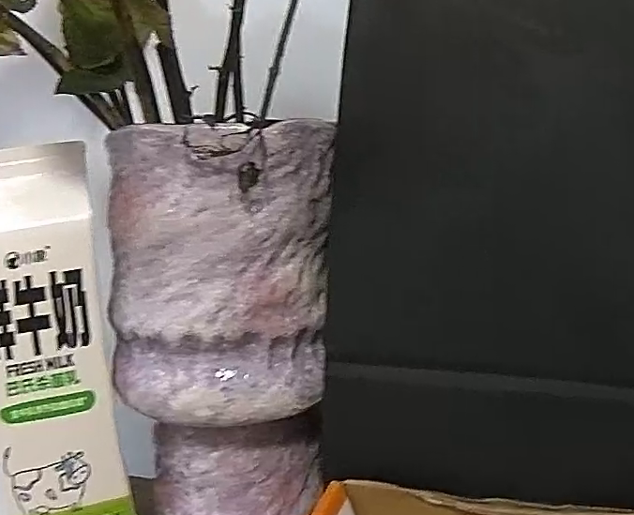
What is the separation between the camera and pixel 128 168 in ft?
1.082

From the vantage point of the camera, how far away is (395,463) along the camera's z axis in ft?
1.060

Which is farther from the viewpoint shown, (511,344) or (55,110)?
(55,110)

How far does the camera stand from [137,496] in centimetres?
42.2

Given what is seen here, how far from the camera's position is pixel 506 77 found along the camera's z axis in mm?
289

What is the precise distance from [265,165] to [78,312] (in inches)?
4.55

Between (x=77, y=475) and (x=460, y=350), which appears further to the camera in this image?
(x=77, y=475)

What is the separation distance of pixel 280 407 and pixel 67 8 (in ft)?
0.761

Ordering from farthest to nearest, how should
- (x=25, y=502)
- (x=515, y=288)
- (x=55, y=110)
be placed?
(x=55, y=110), (x=25, y=502), (x=515, y=288)

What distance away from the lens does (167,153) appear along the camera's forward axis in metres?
0.317

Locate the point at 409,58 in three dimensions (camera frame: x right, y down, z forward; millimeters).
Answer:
(38, -89, 302)

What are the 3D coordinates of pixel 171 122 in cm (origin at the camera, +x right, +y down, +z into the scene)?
(-7.2, -6.7, 33.4)

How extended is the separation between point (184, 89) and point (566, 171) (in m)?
0.181

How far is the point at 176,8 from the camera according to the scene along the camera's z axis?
44.5 centimetres

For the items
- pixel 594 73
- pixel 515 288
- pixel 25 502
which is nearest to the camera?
pixel 594 73

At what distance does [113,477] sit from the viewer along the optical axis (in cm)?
35.0

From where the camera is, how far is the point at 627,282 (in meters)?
0.281

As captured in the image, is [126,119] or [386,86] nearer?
[386,86]

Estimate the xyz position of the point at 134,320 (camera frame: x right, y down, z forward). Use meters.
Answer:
(-0.091, 0.028, 0.338)

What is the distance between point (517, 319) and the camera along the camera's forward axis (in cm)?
29.9

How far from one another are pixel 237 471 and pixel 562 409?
171 millimetres

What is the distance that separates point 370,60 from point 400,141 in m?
0.040

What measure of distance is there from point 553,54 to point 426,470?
200 mm
